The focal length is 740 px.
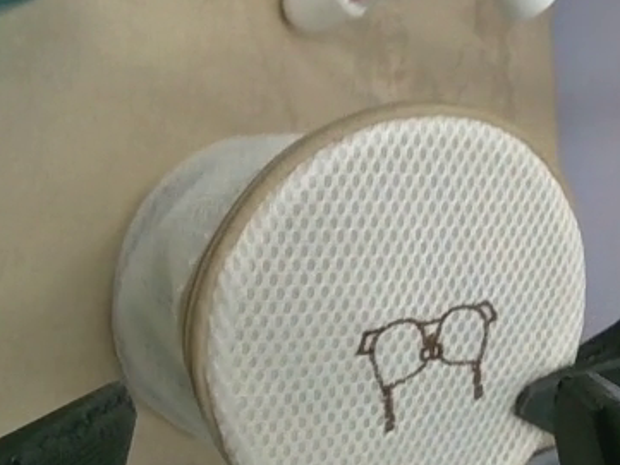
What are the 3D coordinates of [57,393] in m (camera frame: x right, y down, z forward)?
(-0.107, 0.069, 0.326)

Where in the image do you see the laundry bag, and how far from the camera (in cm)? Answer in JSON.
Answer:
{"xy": [375, 287], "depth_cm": 23.6}

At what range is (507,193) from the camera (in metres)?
0.254

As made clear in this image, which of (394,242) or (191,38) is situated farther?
(191,38)

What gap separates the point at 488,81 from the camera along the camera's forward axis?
670 mm

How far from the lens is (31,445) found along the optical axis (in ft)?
0.355

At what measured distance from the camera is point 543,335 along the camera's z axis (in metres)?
0.272

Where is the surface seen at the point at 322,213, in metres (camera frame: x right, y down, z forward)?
(0.004, -0.006, 0.226)

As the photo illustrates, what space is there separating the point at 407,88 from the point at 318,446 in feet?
1.255

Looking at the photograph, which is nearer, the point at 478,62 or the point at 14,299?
the point at 14,299

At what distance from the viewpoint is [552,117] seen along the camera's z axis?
0.778 metres

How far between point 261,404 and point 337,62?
322 mm

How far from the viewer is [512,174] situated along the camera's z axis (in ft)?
0.834

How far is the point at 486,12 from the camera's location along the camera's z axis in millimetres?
679

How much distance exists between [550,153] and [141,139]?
1.699 feet

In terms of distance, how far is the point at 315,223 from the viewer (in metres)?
0.225

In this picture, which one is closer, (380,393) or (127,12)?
(380,393)

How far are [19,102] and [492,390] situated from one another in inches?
9.02
